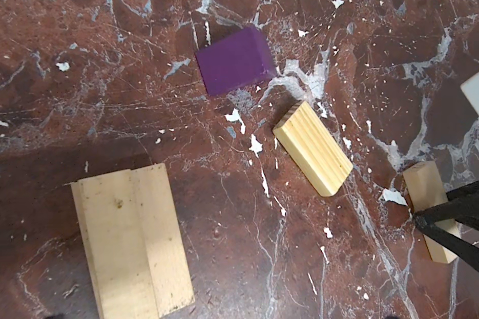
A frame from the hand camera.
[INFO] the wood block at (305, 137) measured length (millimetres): 62
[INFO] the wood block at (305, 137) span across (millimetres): 32
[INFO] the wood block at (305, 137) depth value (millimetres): 239
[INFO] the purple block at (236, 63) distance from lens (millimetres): 219
